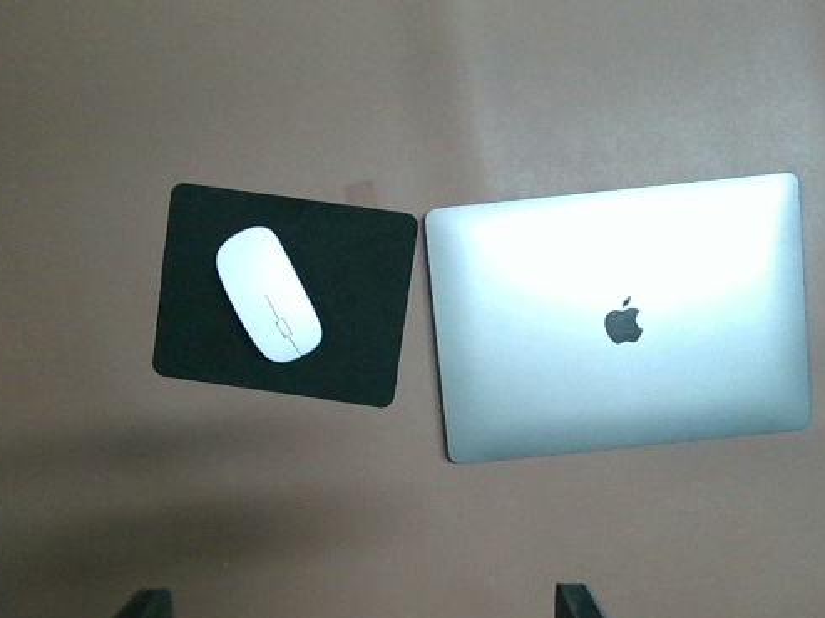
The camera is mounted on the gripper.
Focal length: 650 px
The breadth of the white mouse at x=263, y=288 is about 2 inches.
